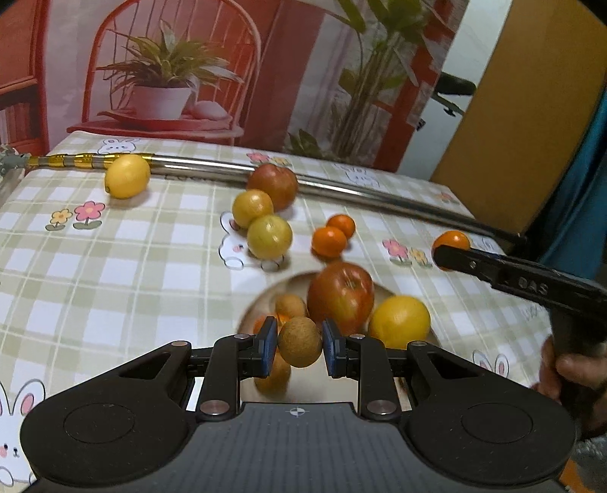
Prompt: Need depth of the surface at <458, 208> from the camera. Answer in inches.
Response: 22.6

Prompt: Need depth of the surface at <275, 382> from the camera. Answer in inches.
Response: 7.1

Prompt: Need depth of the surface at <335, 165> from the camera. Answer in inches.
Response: 20.8

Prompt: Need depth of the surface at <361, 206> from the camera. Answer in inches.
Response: 16.9

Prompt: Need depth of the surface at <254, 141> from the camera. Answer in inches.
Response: 25.9

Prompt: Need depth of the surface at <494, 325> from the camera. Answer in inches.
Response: 12.2

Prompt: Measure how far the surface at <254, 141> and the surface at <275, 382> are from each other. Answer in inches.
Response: 24.0

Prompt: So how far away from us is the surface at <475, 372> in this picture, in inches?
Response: 2.7

